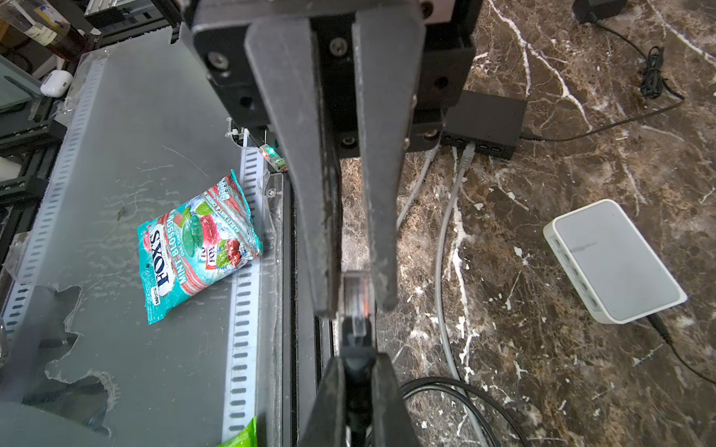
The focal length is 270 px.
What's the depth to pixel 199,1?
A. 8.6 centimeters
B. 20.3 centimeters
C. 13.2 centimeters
A. 8.6 centimeters
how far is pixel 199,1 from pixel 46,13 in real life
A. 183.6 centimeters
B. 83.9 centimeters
B. 83.9 centimeters
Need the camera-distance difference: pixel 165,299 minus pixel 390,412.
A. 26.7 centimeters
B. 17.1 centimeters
A. 26.7 centimeters
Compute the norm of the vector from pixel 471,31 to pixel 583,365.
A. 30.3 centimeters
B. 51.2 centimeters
A. 30.3 centimeters
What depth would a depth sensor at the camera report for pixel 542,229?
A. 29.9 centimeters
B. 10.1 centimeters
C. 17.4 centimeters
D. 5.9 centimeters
A. 29.9 centimeters
